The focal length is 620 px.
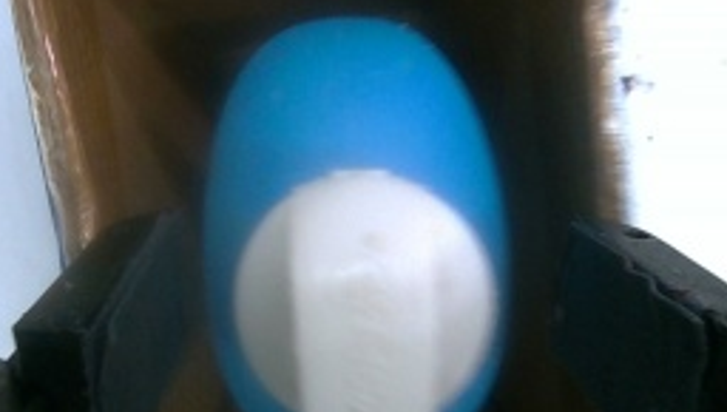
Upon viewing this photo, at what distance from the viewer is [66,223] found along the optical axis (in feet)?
0.289

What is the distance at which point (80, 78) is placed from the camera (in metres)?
0.115

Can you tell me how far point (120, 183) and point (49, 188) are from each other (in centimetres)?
1.9

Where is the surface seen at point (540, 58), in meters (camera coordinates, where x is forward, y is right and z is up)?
(0.128, 0.035, 0.029)

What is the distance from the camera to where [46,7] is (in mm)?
106

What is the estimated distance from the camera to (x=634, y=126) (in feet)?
0.896

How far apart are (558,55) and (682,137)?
0.600 ft

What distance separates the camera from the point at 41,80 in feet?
0.341

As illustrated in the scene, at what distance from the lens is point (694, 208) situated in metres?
0.275

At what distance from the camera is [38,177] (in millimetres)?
272

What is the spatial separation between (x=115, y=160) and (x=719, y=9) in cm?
26.2

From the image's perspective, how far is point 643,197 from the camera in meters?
0.274

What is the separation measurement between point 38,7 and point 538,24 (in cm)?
9.4

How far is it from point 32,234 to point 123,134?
0.176 meters

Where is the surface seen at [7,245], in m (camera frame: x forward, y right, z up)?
(0.274, -0.167, -0.018)

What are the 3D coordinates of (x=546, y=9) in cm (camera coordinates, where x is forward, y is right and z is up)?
(12.2, 3.4, 3.7)

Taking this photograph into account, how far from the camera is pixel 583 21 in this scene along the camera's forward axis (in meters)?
0.108

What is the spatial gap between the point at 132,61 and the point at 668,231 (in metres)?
0.231
